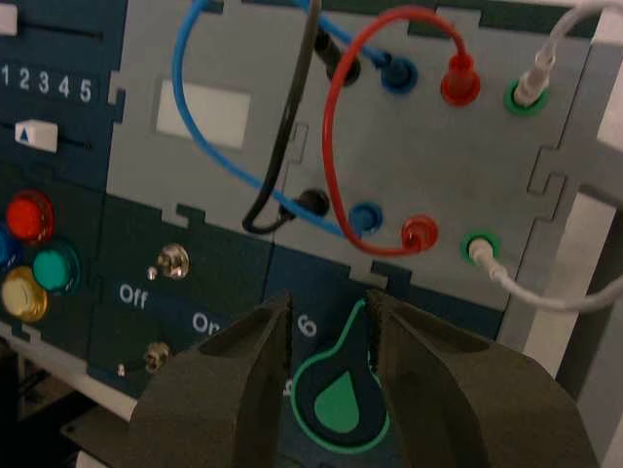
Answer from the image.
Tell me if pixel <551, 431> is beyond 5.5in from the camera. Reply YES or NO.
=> NO.
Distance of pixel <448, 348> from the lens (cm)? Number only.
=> 9.1
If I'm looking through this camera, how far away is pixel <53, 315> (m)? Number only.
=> 0.238
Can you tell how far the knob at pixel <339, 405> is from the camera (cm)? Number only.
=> 16.3
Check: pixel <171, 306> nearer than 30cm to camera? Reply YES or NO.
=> YES.
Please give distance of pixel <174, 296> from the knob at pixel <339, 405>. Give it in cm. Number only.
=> 9.9
